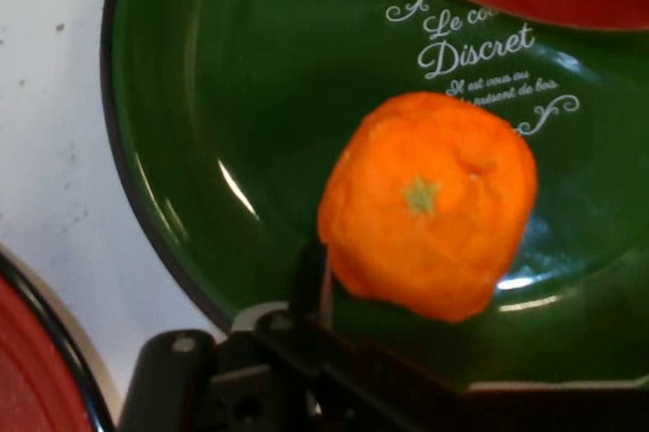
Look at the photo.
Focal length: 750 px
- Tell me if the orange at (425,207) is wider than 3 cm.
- yes
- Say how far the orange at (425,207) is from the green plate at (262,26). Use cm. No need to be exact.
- 10 cm
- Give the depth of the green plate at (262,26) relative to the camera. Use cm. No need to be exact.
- 25 cm
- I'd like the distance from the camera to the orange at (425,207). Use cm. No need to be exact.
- 19 cm
